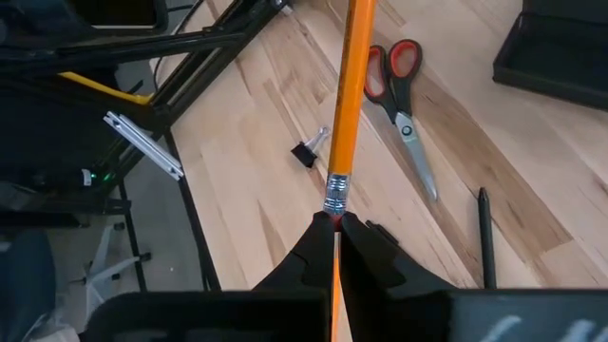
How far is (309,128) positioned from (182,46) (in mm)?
230

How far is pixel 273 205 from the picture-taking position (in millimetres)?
423

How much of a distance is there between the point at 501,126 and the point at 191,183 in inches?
17.80

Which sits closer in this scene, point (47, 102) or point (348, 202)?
point (348, 202)

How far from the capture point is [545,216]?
0.870ft

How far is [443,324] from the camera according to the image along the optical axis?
0.038 meters

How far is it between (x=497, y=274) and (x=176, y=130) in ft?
1.755

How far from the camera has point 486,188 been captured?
0.292 meters

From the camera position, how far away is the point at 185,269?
1714 mm

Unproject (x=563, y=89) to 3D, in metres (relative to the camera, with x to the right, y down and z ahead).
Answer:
(0.217, -0.070, 0.261)

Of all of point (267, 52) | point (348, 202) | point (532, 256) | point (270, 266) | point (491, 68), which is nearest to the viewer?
point (532, 256)

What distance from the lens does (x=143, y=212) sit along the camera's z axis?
6.565 ft

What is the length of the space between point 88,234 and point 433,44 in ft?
8.884

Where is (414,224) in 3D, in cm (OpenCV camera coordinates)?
(10.9, 5.6, 32.2)

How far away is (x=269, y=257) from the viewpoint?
0.414 m

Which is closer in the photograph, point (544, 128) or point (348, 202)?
point (544, 128)

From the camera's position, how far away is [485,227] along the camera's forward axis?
0.926 feet

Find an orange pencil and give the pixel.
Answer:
(352, 90)
